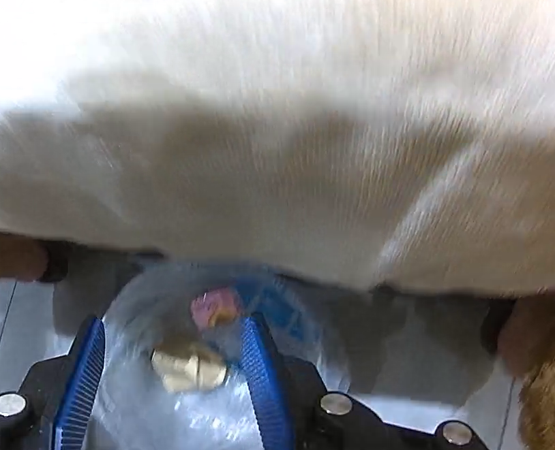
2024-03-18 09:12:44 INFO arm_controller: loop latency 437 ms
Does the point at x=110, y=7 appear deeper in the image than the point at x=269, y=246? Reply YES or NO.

NO

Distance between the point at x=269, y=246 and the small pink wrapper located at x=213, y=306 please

12.8 inches

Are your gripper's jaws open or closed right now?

They are open, with a clear gap between them.

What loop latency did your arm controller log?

437 ms

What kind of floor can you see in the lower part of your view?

It is a grey floor with thin lines that look like tile joints.

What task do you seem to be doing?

Perhaps reaching for the clear container or its contents

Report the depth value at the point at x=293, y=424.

3.0 inches

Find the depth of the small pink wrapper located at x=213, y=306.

20.1 inches

